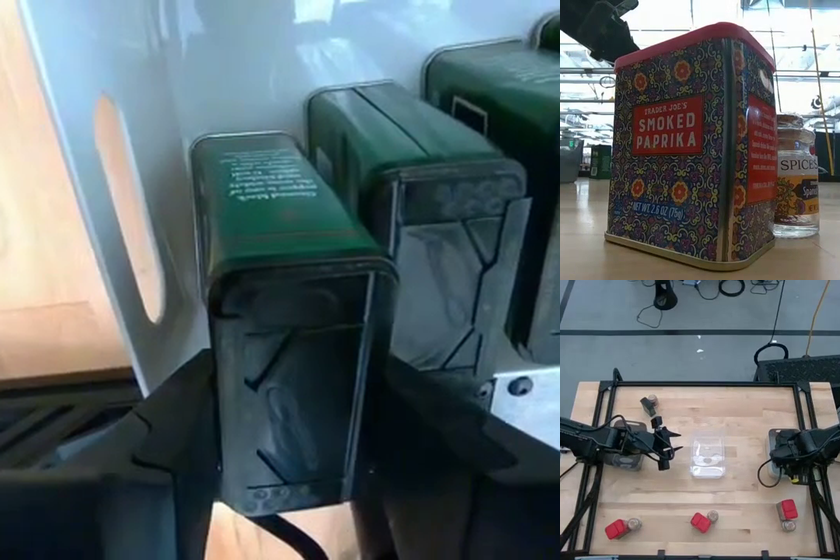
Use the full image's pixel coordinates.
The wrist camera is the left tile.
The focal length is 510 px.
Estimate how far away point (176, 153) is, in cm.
16.2
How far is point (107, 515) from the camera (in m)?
0.037
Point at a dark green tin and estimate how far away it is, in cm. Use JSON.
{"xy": [282, 295], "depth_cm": 7.8}
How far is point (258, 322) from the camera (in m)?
0.079
